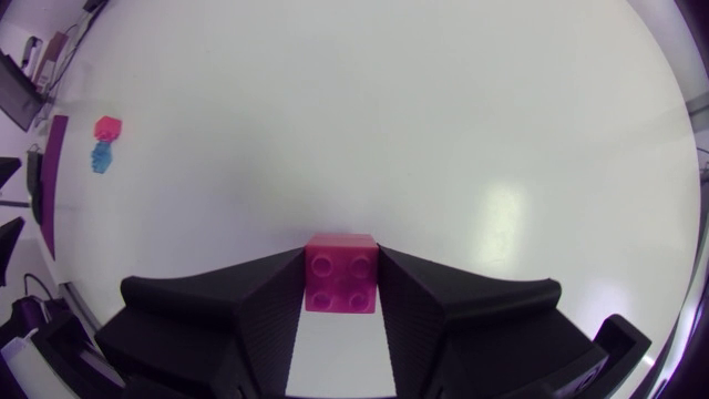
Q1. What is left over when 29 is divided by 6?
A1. Dividing 29 by 6 leaves a remainder of 5.

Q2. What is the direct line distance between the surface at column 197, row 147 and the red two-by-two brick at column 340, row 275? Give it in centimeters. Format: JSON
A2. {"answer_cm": 17.2}

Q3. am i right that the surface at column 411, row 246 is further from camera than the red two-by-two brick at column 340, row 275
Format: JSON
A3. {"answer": true}

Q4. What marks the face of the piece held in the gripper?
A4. Four round studs

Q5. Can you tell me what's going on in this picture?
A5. A black two-fingered gripper is holding a small reddish-pink toy brick above a white table, with a couple of other colourful pieces lying off to one side.

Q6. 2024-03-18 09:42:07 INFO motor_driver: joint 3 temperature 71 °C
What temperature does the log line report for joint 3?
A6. 71 °C

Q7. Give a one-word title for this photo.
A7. Grasp

